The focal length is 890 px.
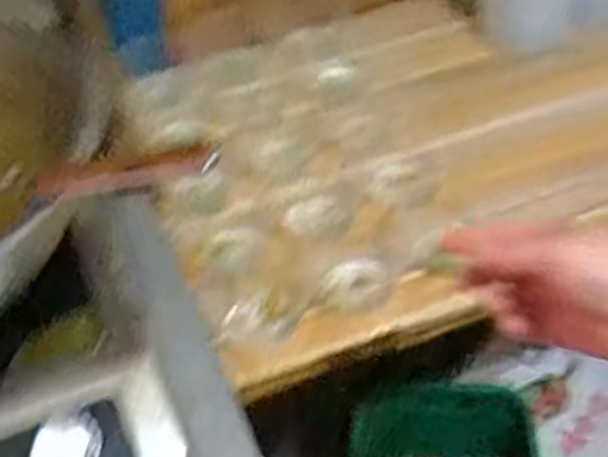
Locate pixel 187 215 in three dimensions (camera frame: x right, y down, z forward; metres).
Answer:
(-0.129, -0.014, 0.987)

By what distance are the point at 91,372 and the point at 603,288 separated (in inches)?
14.29

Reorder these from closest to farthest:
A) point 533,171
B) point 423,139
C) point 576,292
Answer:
point 576,292
point 533,171
point 423,139

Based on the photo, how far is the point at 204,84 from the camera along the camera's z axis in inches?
49.92

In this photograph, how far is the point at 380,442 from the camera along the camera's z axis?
1.148m

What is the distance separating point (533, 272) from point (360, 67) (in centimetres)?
65.8

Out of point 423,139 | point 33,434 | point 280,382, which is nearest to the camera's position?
point 33,434

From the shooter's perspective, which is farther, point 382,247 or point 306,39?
point 306,39

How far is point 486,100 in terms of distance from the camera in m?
1.231

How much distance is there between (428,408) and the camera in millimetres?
1241

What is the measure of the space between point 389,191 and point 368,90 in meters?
0.176

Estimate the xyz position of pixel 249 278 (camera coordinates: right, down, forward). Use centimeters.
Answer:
(-5.5, 5.1, 90.3)

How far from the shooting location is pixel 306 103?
1.142 metres

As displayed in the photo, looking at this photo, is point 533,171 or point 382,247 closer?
point 382,247

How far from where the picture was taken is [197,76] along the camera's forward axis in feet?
4.127

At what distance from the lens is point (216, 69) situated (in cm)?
125.0

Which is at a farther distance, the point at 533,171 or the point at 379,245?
the point at 533,171

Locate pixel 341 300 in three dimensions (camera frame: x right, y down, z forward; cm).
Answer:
(3.6, 6.9, 84.7)

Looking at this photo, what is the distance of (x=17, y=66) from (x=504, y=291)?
459mm

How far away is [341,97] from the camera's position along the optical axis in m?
1.133

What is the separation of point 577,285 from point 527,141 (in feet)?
1.929

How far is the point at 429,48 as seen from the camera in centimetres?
117.7

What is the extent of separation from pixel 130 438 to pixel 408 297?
382 millimetres
